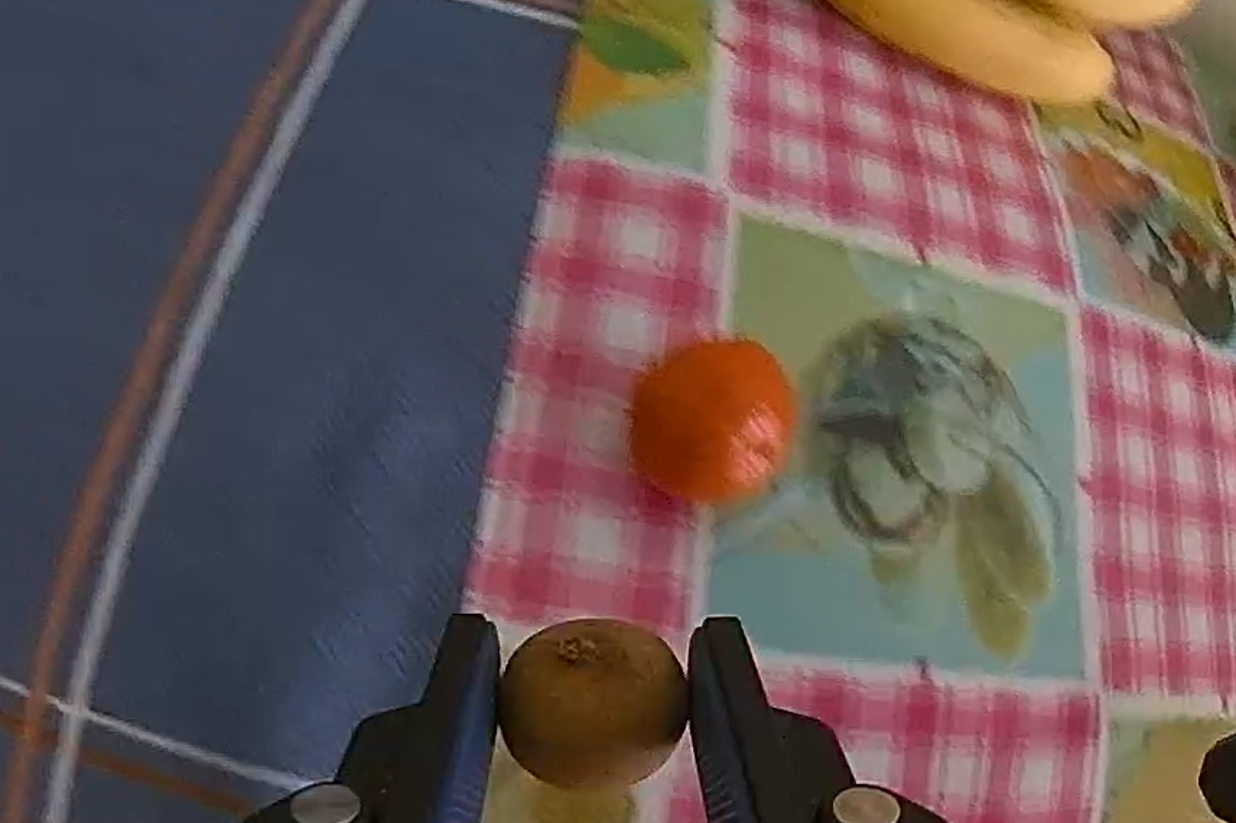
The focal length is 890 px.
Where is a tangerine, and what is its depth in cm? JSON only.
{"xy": [715, 409], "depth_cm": 17.6}
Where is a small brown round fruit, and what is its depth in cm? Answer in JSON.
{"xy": [595, 696], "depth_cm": 11.1}
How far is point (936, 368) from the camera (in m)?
0.231
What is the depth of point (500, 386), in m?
0.202
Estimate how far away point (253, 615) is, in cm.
17.0
